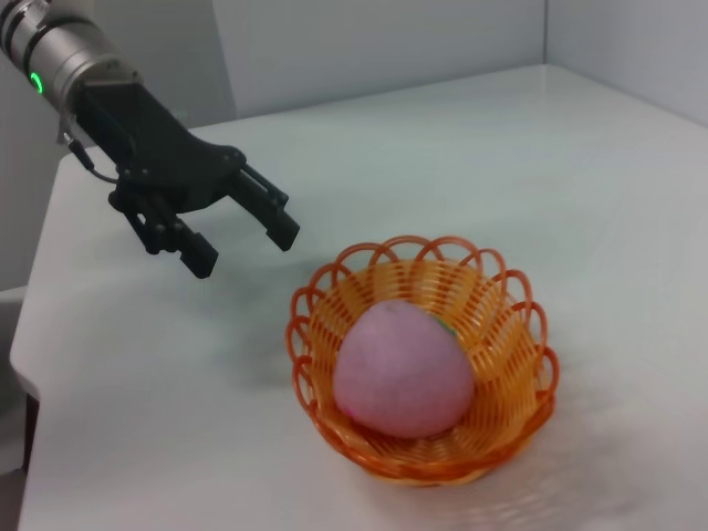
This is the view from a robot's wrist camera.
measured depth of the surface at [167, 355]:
39.1 centimeters.
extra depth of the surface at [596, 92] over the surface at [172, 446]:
39.1 centimeters.
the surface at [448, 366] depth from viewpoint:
29.2 centimeters.
